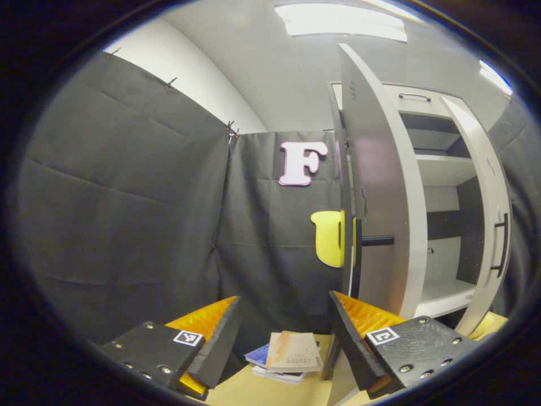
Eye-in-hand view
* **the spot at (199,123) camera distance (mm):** 825
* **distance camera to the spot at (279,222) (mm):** 830
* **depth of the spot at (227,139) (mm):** 1043
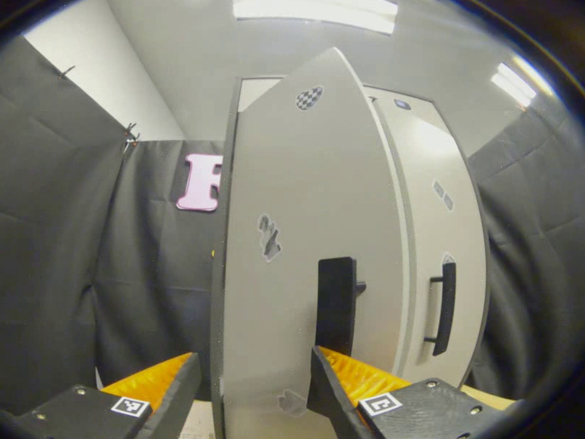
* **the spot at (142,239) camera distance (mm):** 710
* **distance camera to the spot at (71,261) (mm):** 496
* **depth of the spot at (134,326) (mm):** 605
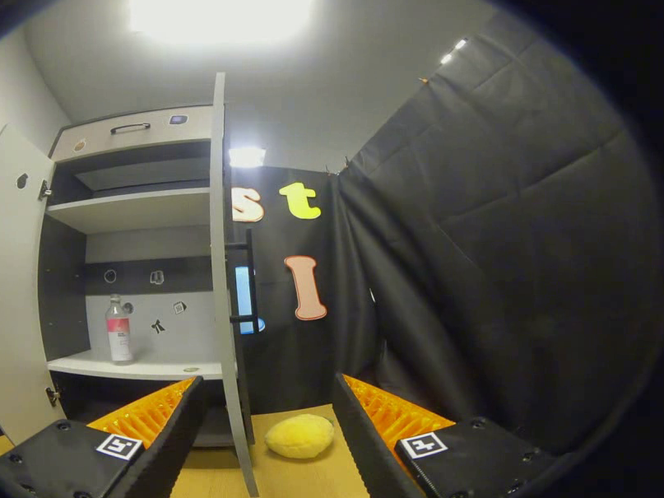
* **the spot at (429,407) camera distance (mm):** 771
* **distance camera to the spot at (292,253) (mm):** 1134
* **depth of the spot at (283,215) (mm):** 1237
